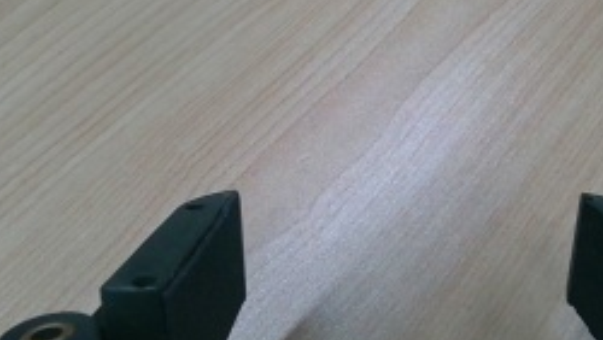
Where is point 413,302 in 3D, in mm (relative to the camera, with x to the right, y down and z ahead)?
(25, 30, 115)

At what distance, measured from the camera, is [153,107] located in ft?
0.53

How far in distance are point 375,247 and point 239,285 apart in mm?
33

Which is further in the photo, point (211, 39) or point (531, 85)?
point (211, 39)

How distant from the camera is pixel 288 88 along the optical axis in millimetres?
158

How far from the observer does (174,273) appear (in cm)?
7.2

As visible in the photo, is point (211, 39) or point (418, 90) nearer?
point (418, 90)

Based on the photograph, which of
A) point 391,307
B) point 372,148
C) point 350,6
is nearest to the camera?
point 391,307

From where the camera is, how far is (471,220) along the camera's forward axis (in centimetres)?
12.3

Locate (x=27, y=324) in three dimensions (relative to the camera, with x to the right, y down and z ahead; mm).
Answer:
(-35, 20, 69)

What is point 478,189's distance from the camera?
12.8 cm

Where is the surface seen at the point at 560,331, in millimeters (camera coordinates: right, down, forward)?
(56, 35, 105)

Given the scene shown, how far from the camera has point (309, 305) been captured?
11.9 centimetres

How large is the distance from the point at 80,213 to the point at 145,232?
0.066 ft

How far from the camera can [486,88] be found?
14.6cm

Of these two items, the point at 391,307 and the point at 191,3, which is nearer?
the point at 391,307

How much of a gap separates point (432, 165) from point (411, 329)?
0.145ft

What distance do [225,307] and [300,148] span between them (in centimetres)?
6.3

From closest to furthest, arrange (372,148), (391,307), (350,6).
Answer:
(391,307) → (372,148) → (350,6)

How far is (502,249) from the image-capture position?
0.387 feet

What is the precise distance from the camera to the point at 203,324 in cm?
8.1

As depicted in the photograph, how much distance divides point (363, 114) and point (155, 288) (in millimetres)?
93

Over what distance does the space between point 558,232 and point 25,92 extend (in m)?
0.16
